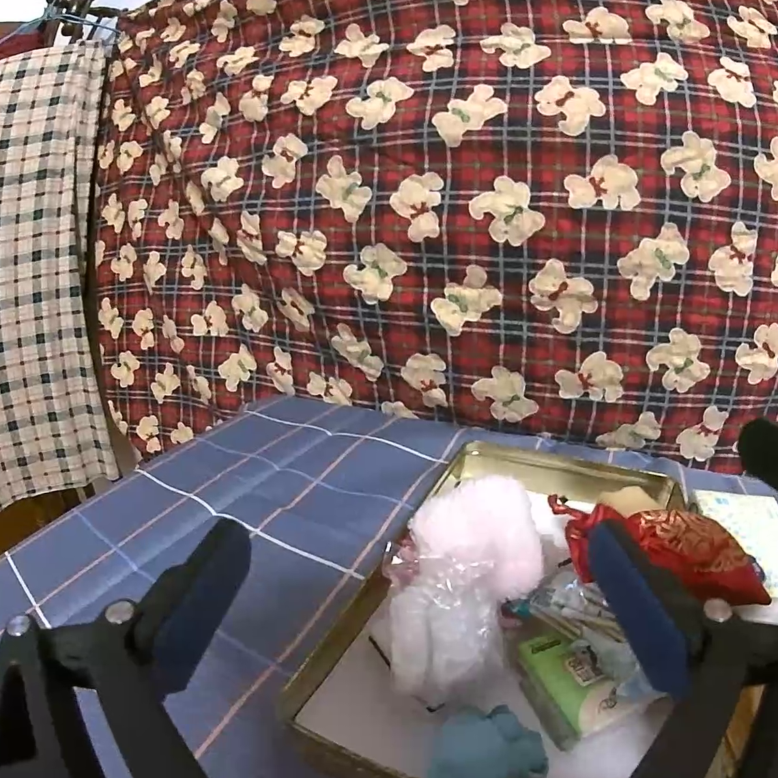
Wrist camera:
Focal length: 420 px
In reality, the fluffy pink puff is 2.5 inches wide.
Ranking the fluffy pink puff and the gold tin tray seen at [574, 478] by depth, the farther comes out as the gold tin tray.
